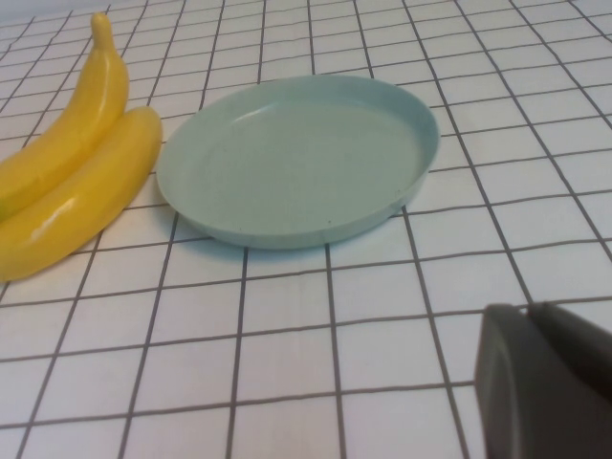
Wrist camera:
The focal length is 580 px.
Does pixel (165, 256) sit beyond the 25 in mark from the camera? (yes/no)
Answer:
no
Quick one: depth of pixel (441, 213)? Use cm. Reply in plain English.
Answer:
Seen from the camera, pixel (441, 213) lies at a depth of 34.6 cm.
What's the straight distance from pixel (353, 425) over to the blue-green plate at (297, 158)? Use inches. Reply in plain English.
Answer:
Between pixel (353, 425) and the blue-green plate at (297, 158), the distance is 8.2 in.
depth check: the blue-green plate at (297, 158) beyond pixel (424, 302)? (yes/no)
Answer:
yes
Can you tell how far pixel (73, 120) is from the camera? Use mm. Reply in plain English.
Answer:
Pixel (73, 120) is at a depth of 406 mm.
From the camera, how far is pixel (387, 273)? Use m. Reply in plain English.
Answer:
Measured from the camera, pixel (387, 273) is 0.315 m away.
